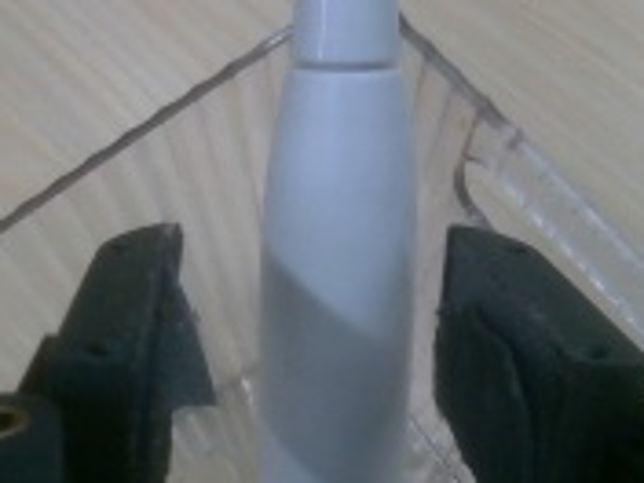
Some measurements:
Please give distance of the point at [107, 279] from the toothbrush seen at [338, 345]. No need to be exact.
3 cm.

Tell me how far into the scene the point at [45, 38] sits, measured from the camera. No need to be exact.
26 cm.

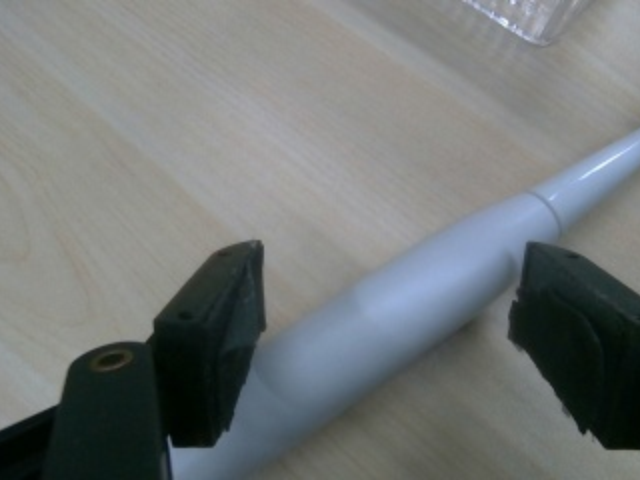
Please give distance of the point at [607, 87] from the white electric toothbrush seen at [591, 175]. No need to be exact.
4 cm.

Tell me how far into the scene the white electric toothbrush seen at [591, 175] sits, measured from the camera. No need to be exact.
12 cm.

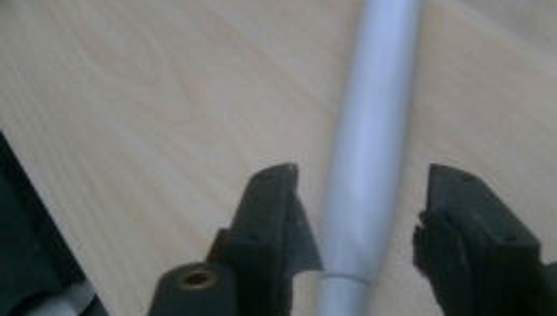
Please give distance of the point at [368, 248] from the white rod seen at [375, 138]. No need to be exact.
4 cm.

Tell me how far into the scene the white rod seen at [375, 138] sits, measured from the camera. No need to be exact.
17 cm.

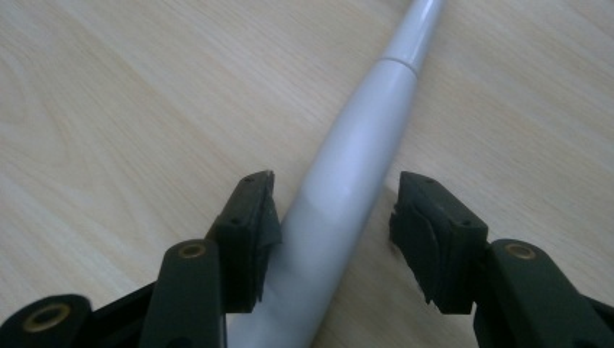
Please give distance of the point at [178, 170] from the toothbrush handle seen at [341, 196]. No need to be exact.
7 cm.

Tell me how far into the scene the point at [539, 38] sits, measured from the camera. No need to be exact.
12 cm.

